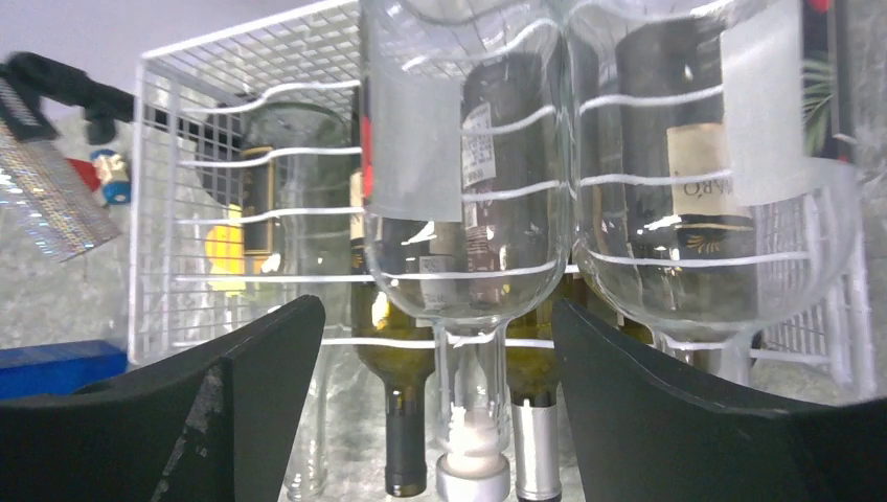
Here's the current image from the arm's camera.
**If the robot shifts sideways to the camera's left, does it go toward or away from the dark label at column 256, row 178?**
Toward.

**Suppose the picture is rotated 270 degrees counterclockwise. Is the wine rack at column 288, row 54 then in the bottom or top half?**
Top.

